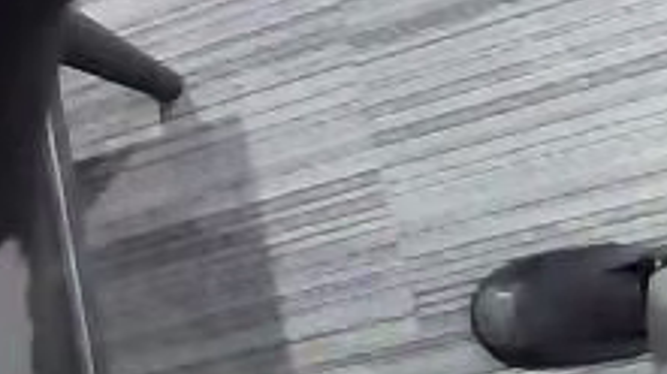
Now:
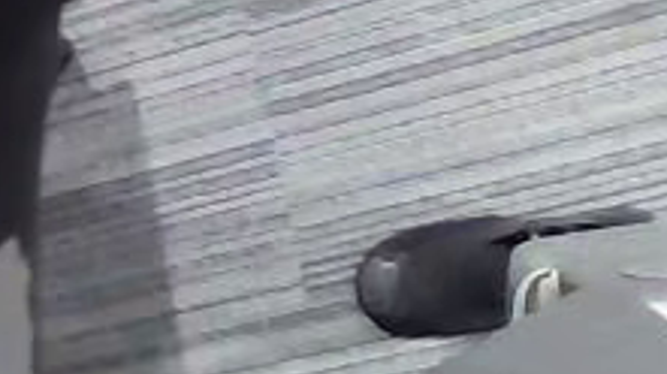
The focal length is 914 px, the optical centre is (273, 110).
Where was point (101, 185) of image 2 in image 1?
[210, 216]
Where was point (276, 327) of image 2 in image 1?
[389, 357]
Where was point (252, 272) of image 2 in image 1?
[363, 302]
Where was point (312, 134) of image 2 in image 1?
[421, 162]
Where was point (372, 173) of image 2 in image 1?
[484, 201]
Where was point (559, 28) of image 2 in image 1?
out of view
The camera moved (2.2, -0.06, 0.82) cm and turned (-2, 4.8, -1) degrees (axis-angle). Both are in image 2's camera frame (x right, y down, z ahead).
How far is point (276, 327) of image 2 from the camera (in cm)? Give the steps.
Same point in image 1: (389, 357)
Lens distortion: small
With the camera's turn undone = (389, 357) rotated by (2, -4.8, 1) degrees = (307, 323)
Disparity in x = 307 − 276 = 31 px
Pixels from centre = 307 − 273 = 34 px
Depth = (focal length × move right − pixels from centre × move ahead) / disparity = (914 × 2.2 − 34 × 0.82) / 31 = (2010.8 − 27.88) / 31 = 1982.92 / 31 = 64.0 cm
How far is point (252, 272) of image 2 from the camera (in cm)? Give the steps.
Same point in image 1: (363, 302)
Lens distortion: small
With the camera's turn undone = (363, 302) rotated by (2, -4.8, 1) degrees = (283, 269)
Disparity in x = 283 − 252 = 31 px
Pixels from centre = 283 − 273 = 10 px
Depth = (focal length × move right − pixels from centre × move ahead) / disparity = (914 × 2.2 − 10 × 0.82) / 31 = (2010.8 − 8.2) / 31 = 2002.6 / 31 = 64.6 cm
